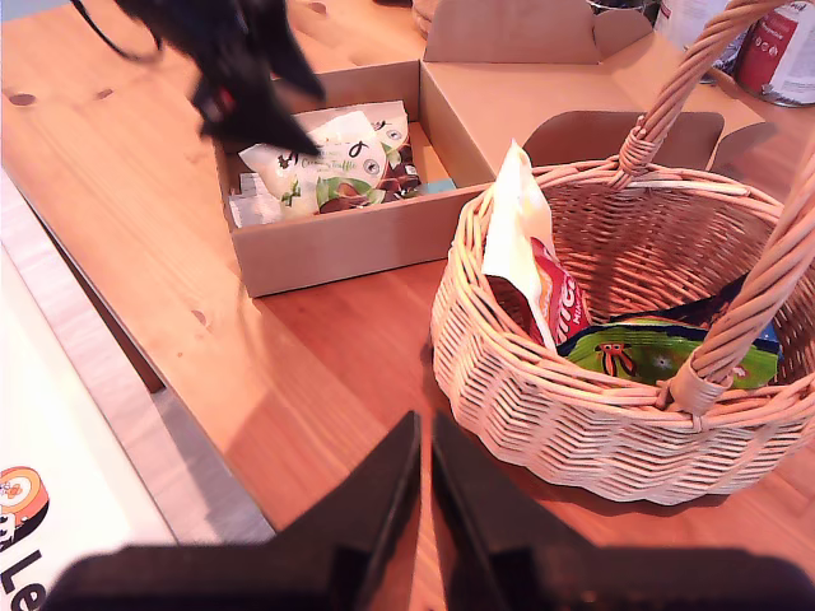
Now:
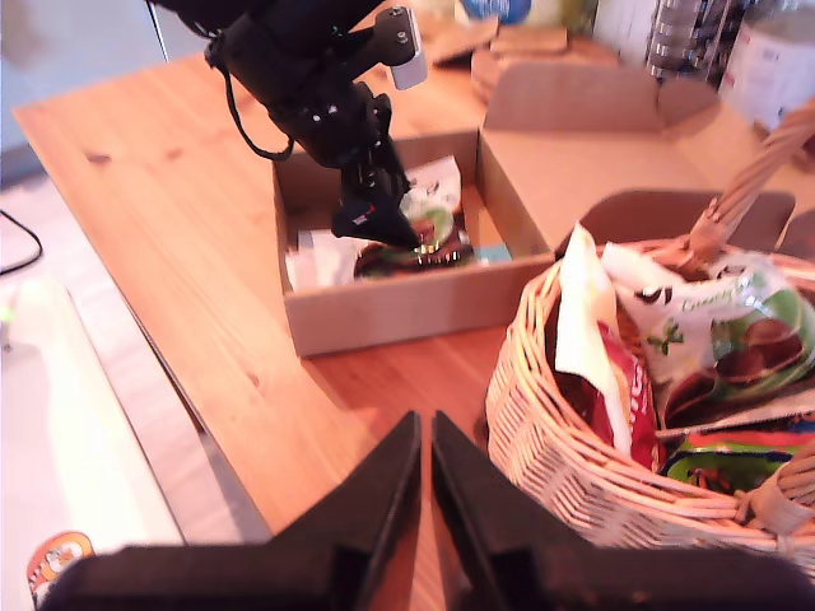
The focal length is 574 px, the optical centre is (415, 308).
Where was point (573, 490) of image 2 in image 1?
[510, 391]
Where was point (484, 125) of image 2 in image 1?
[424, 57]
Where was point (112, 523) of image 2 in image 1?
[63, 458]
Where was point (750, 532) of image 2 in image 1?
[669, 415]
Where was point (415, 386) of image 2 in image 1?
[364, 316]
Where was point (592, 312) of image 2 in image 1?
[525, 226]
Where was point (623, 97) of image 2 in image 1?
[562, 27]
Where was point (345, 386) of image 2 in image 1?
[294, 319]
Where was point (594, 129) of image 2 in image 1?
[534, 60]
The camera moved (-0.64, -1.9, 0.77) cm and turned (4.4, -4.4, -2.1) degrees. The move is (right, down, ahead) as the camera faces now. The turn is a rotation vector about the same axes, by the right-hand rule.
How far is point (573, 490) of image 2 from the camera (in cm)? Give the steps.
Same point in image 1: (510, 391)
Lens distortion: small
Without the rotation = (510, 391) rotated by (-4.4, 4.4, 2.1) degrees = (554, 443)
Disparity in y = 443 - 490 = -47 px
Pixels from centre = 443 - 308 = 135 px
Depth = (focal length * move down - pixels from centre * move ahead) / disparity = (574 * (-1.9) - 135 * 0.77) / (-47) = (-1090.6 - 103.95) / (-47) = -1194.55 / (-47) = 25.4 cm
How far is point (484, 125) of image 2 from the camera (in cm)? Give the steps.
Same point in image 1: (424, 57)
Lens distortion: small
Without the rotation = (424, 57) rotated by (-4.4, 4.4, 2.1) degrees = (476, 108)
Disparity in y = 108 - 125 = -17 px
Pixels from centre = 108 - 308 = -200 px
Depth = (focal length * move down - pixels from centre * move ahead) / disparity = (574 * (-1.9) - (-200) * 0.77) / (-17) = (-1090.6 - (-154)) / (-17) = -936.6 / (-17) = 55.1 cm
